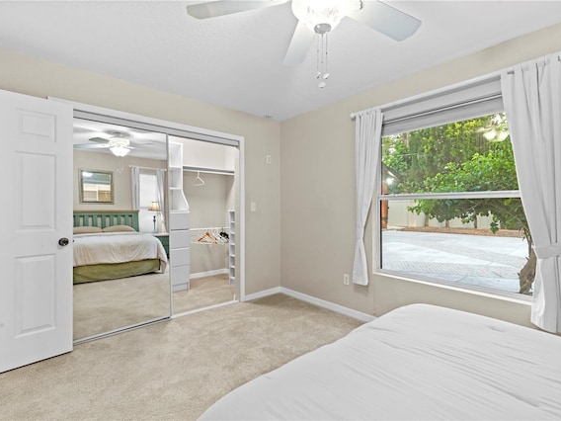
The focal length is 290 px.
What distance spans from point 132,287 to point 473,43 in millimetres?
3802

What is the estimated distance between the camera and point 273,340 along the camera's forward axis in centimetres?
262

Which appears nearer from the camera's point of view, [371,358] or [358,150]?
[371,358]

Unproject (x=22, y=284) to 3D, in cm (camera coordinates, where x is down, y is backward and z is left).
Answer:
(56, -219, 197)

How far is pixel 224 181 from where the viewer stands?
17.6 feet

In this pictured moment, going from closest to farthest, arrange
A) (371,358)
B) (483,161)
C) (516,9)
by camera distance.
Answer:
(371,358)
(516,9)
(483,161)

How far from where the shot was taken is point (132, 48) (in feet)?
7.47

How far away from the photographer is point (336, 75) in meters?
2.72

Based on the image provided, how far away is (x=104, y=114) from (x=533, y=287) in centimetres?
378

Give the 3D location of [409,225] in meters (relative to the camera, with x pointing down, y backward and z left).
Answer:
(0.15, -2.87, -1.27)

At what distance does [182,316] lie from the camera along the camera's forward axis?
323cm

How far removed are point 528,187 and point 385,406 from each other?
199 centimetres

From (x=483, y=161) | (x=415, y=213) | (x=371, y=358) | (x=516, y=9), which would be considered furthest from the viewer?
(x=415, y=213)

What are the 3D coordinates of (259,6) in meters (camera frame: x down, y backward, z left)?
(-1.02, -1.44, 0.11)

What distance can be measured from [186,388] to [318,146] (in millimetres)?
2792

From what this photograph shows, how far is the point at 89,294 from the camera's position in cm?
272

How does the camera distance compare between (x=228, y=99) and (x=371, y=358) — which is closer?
(x=371, y=358)

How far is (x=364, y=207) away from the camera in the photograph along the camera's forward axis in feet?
9.79

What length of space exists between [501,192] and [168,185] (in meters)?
3.12

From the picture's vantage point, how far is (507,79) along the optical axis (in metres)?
2.11

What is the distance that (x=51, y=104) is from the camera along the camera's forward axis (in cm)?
232

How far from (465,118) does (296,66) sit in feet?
4.90
